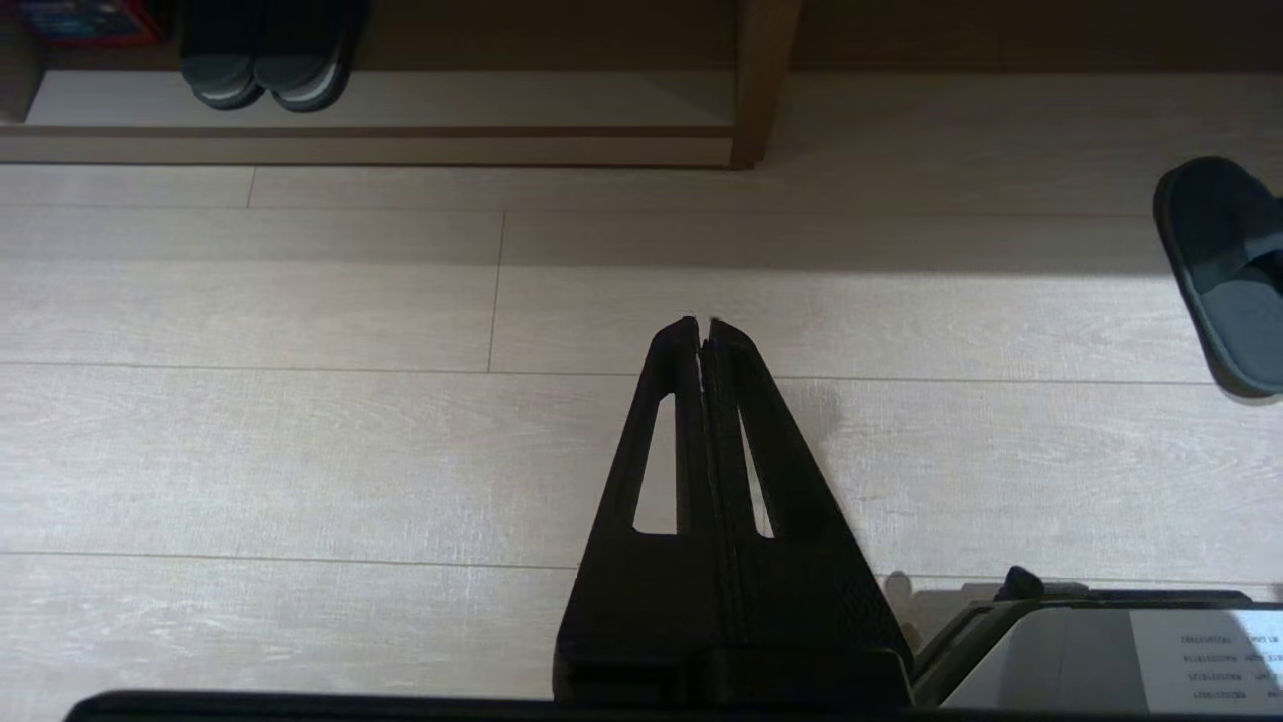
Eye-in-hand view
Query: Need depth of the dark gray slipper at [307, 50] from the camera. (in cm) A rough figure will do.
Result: 69
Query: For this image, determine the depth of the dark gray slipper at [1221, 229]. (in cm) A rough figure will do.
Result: 68
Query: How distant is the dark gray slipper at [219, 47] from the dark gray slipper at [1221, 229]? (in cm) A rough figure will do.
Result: 108
